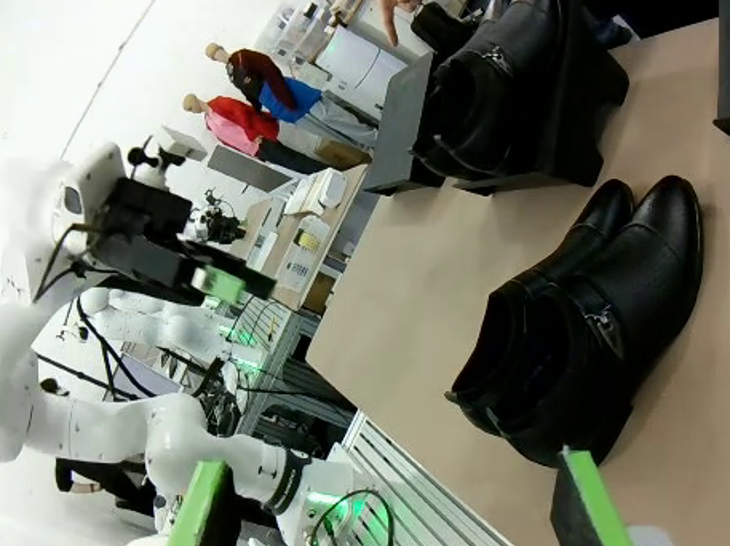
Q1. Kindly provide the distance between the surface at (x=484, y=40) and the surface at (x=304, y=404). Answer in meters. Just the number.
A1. 1.669

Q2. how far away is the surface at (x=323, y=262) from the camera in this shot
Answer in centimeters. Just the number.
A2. 207.9

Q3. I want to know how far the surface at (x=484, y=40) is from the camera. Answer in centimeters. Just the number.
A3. 62.3

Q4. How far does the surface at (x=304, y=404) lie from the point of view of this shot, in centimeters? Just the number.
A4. 207.0

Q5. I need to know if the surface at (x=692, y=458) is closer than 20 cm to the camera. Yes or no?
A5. no

